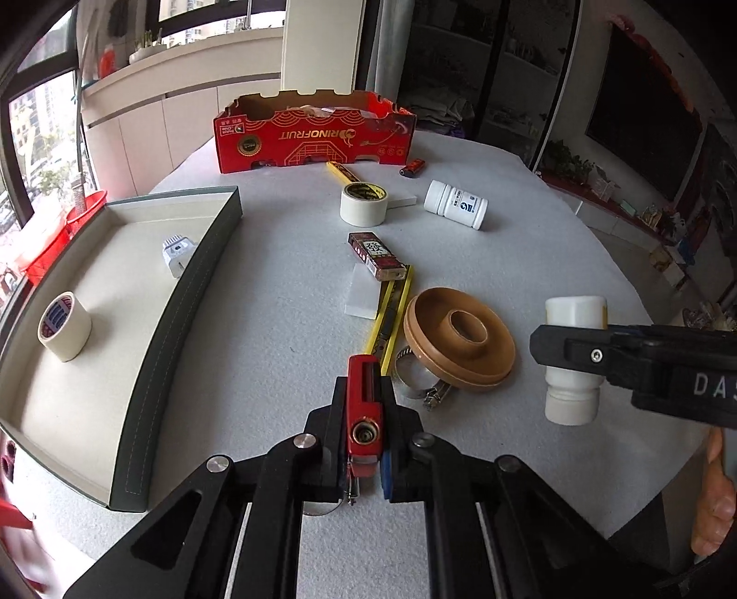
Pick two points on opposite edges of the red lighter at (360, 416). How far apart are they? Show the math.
Actual size: about 1.1 cm
Opposite edges: (345, 416), (383, 416)
Size in pixels = 383 - 345 = 38 px
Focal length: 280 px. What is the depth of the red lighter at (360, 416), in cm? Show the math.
Distance = focal length * actual size / size in pixels = 280 * 1.1 / 38 = 8.1 cm
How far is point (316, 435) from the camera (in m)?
0.081
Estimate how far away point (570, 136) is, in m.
1.232
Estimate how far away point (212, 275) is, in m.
0.215
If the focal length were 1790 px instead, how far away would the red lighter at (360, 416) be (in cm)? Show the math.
Distance = focal length * actual size / size in pixels = 1790 * 1.1 / 38 = 51.8 cm
